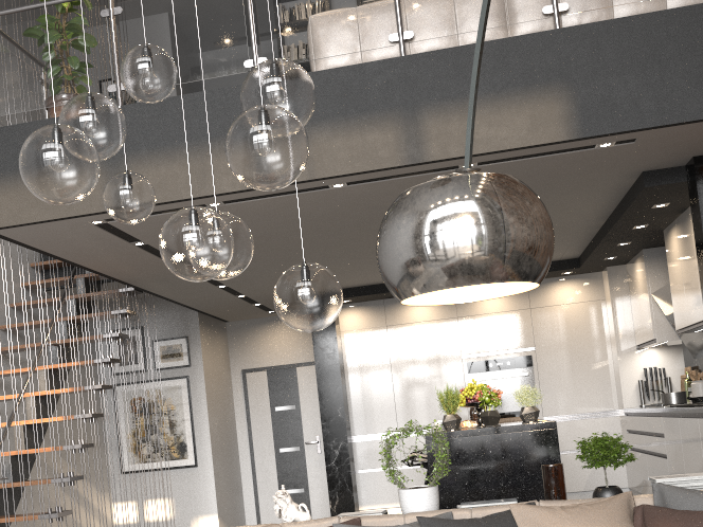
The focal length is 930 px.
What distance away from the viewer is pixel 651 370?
9.08m

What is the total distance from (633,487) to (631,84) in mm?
5113

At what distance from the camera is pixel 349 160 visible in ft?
17.2

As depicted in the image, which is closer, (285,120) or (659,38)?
(285,120)

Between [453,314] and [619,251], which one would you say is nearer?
[619,251]

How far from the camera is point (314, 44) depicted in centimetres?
544

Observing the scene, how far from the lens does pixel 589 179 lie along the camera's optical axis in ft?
19.8

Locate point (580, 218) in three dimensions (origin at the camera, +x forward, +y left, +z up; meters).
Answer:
(7.28, -1.73, 0.32)

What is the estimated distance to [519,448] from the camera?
6404 millimetres

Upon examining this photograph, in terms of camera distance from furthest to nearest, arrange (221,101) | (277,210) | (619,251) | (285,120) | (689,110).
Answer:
(619,251), (277,210), (221,101), (689,110), (285,120)

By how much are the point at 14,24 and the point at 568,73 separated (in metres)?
3.25

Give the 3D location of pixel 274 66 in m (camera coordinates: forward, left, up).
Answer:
(2.92, 0.24, 0.60)

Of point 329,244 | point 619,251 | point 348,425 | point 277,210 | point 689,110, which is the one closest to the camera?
point 689,110

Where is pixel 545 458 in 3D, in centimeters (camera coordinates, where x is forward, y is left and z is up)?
(637, -134, -134)

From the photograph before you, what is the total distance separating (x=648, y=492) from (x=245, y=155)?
6.80 meters

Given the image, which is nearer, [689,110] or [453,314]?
[689,110]

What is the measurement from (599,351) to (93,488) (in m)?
5.38

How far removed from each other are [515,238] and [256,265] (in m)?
6.11

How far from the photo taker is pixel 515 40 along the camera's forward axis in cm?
522

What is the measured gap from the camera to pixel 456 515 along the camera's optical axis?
4.44 m

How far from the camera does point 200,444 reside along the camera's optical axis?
9724 mm

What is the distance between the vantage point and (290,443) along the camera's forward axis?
10.8m

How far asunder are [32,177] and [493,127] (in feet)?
9.96
